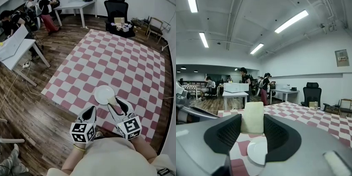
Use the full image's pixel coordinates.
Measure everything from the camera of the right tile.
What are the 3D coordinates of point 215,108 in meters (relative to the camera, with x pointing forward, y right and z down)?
(1.909, -1.804, 0.805)

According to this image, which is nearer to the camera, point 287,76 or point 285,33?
point 285,33

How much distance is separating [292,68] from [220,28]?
392.2 cm

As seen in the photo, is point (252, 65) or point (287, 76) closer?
point (287, 76)

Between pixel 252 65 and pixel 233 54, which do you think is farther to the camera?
pixel 252 65

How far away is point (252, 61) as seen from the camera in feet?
15.434

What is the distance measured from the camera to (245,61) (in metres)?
4.372

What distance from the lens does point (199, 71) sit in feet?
10.996

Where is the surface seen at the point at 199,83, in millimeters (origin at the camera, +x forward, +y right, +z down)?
(3195, -4581, -290)

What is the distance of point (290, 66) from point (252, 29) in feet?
8.331

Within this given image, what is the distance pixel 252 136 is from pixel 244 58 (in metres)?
4.887

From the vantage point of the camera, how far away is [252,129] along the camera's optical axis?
0.299ft

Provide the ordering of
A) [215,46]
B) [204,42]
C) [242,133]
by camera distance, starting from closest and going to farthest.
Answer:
[242,133] → [204,42] → [215,46]

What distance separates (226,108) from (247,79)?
1141mm

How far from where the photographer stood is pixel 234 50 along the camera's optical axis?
3.772 m

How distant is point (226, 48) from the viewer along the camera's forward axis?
10.918 ft

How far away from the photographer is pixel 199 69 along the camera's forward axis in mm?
3332

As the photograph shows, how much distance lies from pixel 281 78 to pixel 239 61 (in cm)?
310.4

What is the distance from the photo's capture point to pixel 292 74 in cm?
304.3

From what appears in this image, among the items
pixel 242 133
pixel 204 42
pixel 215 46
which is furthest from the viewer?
pixel 215 46

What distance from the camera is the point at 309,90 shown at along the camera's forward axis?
1619mm

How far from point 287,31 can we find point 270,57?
7.233 ft

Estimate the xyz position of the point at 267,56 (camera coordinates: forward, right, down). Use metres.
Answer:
(4.485, 0.285, -2.344)
